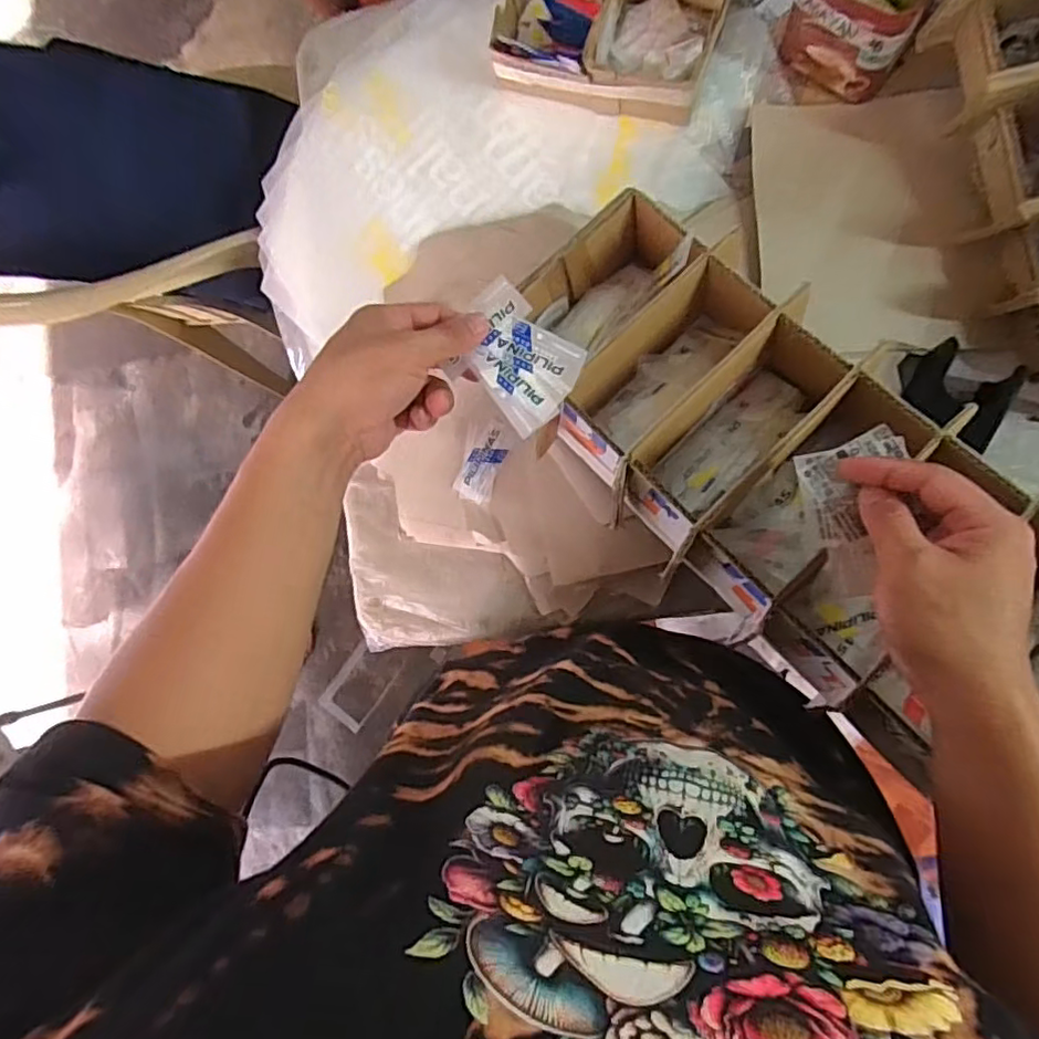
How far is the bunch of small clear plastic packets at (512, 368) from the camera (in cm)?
41.5
